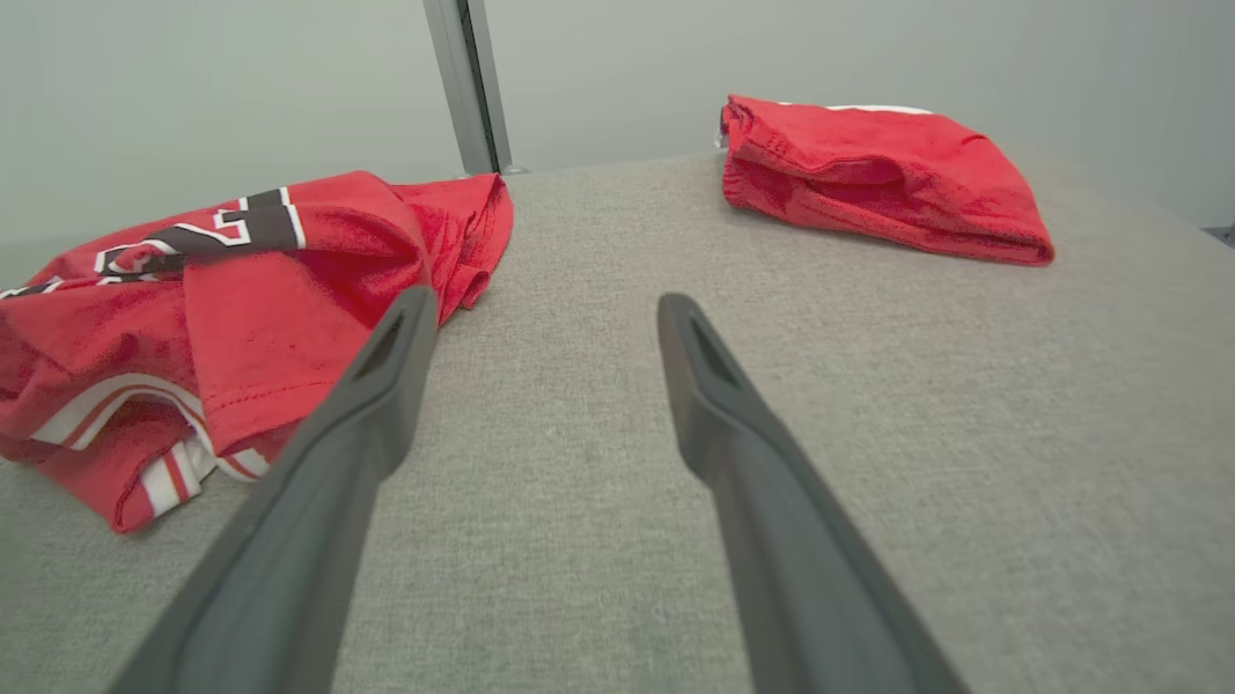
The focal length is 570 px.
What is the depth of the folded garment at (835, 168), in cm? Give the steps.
Actual span ~ 14.2 cm
Edges: (727, 153), (1033, 197)
Apparent span = sqrt((1033 - 727)**2 + (197 - 153)**2) = 309 px
Depth = focal length * actual span / apparent span = 570 * 14.2 / 309 = 26.2 cm
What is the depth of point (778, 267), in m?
0.27
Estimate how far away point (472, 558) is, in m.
0.17
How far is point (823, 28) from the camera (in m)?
0.62
